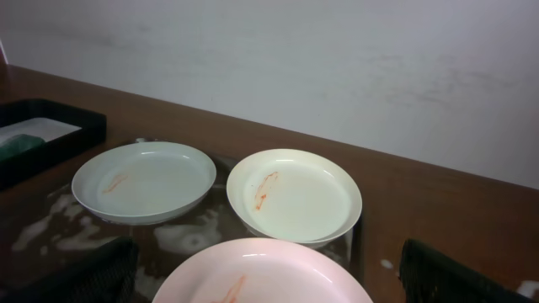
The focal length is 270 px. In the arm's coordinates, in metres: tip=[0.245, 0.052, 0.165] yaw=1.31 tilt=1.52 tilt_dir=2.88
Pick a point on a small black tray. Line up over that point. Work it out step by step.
Small black tray: pixel (32, 161)
Spot straight below the gripper: below the picture
Error right in the picture ≈ -0.317 m
Error up in the picture ≈ 0.258 m
Picture right, in the arm's axes = (cos(yaw), sin(yaw)) = (cos(1.31), sin(1.31)) = (0.258, 0.966)
Picture up, in the arm's axes = (-sin(yaw), cos(yaw)) = (-0.966, 0.258)
Move = error right × picture right + error up × picture up = -0.317 × (0.258, 0.966) + 0.258 × (-0.966, 0.258) = (-0.331, -0.240) m
Target = tip + move = (0.245, 0.052) + (-0.331, -0.240) = (-0.086, -0.188) m
Distance to move = √((-0.331)² + (-0.240)²) = 0.409 m
Lined up before the move (within 0.02 m)? 0.409 ≥ 0.02, so no
